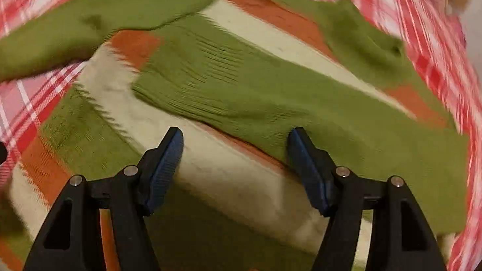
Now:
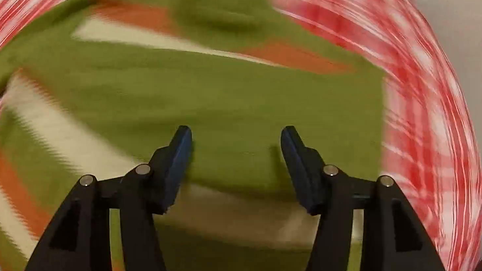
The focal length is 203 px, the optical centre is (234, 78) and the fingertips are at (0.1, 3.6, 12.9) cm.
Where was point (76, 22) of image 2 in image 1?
out of view
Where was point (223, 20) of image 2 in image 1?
[370, 52]
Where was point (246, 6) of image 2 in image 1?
[392, 46]
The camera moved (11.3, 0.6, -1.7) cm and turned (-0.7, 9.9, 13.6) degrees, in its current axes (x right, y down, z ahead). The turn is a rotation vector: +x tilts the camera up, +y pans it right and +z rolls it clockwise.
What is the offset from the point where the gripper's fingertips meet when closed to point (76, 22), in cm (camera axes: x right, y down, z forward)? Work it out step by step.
Match in image 1: out of view, so can't triangulate
Depth ≈ 19.7 cm
Right of the camera ≈ -20.8 cm
Down from the camera ≈ -7.4 cm
Offset = (right, down, depth) − fingertips = (-20.8, -7.4, 19.7) − (0.1, 3.6, 12.9) = (-20.9, -11.0, 6.8) cm
Between the fingers? no
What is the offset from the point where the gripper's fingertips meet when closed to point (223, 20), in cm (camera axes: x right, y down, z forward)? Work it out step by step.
Match in image 1: (370, 52)
Lens distortion: too large to triangulate
Depth ≈ 21.4 cm
Right of the camera ≈ -1.3 cm
Down from the camera ≈ -6.3 cm
Offset = (right, down, depth) − fingertips = (-1.3, -6.3, 21.4) − (0.1, 3.6, 12.9) = (-1.4, -9.9, 8.5) cm
Between the fingers? no
